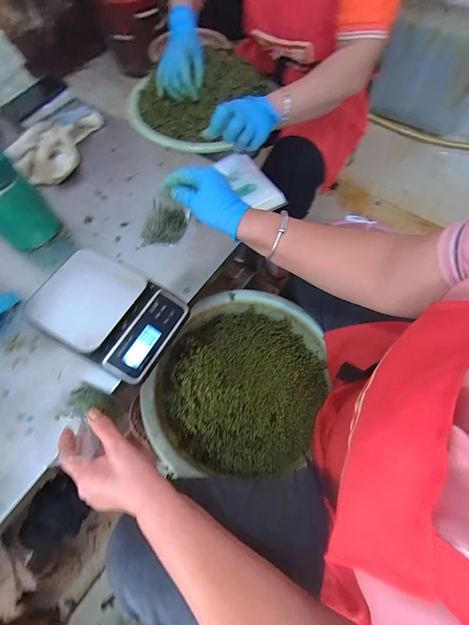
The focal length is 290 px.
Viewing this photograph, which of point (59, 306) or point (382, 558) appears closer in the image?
point (382, 558)

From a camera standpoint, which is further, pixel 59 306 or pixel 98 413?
pixel 59 306

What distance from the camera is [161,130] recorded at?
70.8 cm

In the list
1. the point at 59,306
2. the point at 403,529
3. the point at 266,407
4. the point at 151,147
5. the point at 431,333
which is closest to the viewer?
the point at 403,529

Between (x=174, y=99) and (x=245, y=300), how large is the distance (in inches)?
19.31

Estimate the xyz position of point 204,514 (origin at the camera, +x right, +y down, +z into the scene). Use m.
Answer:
(-0.034, 0.223, 0.325)

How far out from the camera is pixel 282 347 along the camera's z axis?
59.8 centimetres

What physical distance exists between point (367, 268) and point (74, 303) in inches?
16.33

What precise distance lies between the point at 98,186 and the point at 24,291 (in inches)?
10.24

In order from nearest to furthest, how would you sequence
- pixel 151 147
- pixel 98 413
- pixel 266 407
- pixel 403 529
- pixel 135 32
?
pixel 403 529 → pixel 98 413 → pixel 266 407 → pixel 151 147 → pixel 135 32

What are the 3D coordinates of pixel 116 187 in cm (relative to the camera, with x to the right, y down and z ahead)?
(-24.6, -26.1, 61.4)

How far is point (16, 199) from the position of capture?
1.652ft

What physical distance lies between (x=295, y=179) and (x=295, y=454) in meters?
0.727

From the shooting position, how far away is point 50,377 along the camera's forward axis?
45.4 cm

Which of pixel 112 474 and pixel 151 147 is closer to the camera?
pixel 112 474

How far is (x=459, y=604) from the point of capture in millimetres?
149

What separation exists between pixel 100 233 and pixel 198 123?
0.344m

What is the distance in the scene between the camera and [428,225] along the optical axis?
1122 millimetres

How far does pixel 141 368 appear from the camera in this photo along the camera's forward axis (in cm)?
43.8

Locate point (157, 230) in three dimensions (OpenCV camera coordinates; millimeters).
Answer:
(-112, -119, 428)

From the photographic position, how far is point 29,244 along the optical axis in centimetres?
54.5

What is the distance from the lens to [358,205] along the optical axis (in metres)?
1.228

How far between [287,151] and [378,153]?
856 millimetres
